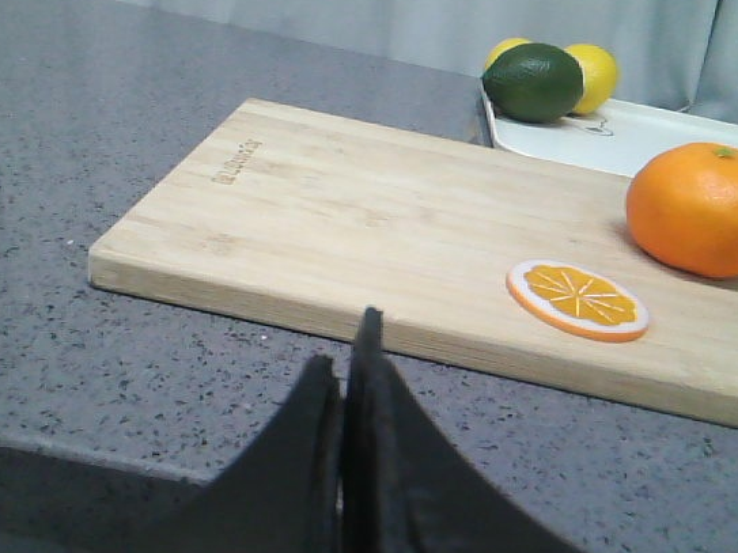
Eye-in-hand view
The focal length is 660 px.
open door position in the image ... Not visible
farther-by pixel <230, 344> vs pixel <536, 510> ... 4.1 centimetres
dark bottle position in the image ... Not in view
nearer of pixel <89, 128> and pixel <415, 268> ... Pixel <415, 268>
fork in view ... No
